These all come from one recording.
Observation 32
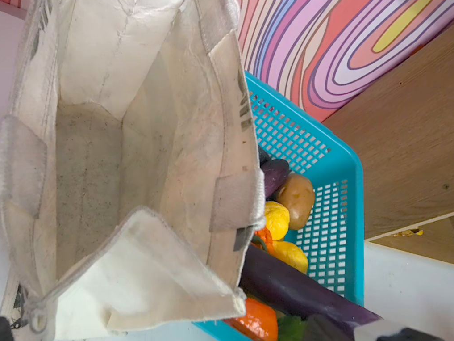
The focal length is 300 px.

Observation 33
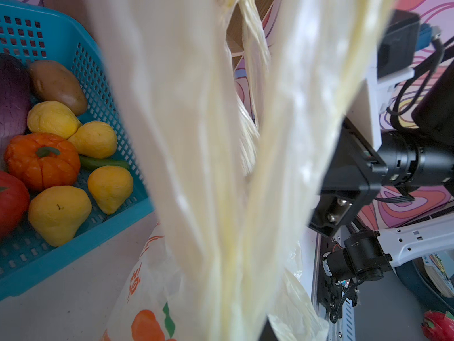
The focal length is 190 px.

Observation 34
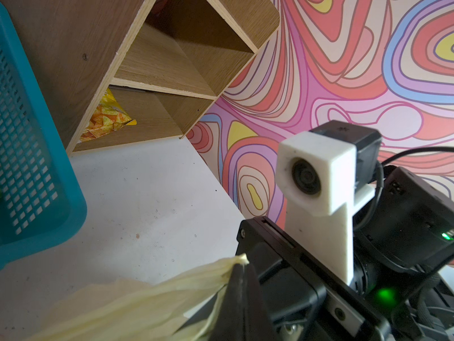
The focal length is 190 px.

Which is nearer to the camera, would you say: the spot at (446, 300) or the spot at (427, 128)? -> The spot at (446, 300).
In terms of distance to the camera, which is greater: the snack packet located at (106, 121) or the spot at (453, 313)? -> The snack packet located at (106, 121).
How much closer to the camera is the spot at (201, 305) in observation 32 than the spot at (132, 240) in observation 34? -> 170 mm.
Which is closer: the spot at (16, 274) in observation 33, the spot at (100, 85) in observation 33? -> The spot at (16, 274) in observation 33.
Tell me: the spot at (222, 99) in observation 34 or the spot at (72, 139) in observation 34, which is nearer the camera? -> The spot at (72, 139) in observation 34.
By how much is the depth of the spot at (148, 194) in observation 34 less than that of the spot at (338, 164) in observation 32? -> 136 mm.
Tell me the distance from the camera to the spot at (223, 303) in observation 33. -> Roughly 68 mm.
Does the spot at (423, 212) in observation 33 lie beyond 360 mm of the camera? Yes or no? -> Yes.
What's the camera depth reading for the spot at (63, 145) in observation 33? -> Roughly 270 mm.
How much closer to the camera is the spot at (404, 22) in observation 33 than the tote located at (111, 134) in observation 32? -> 314 mm.
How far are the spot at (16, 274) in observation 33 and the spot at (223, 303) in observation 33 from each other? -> Roughly 182 mm.
